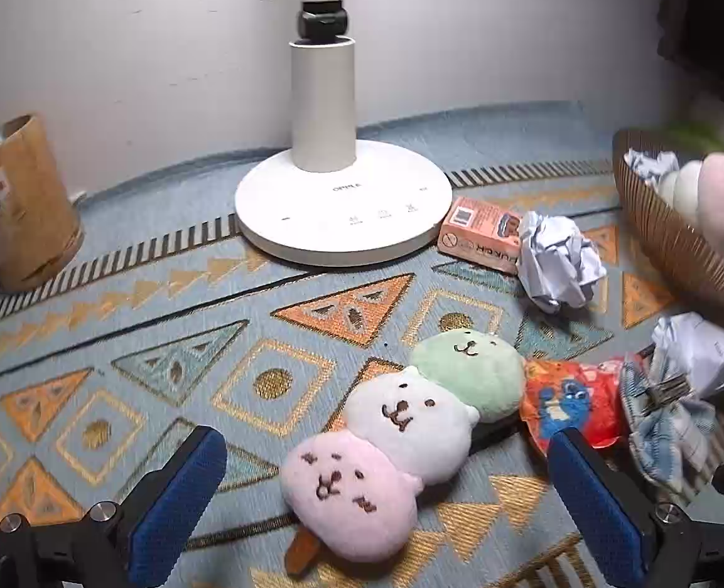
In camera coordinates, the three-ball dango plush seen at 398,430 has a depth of 13.0 centimetres.
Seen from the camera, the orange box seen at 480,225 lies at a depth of 23.5 centimetres.
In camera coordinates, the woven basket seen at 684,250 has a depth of 16.9 centimetres.
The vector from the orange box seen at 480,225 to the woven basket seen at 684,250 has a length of 13.3 centimetres.
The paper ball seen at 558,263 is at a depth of 18.0 centimetres.
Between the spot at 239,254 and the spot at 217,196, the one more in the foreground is the spot at 239,254.
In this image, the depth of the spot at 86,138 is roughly 25.5 centimetres.
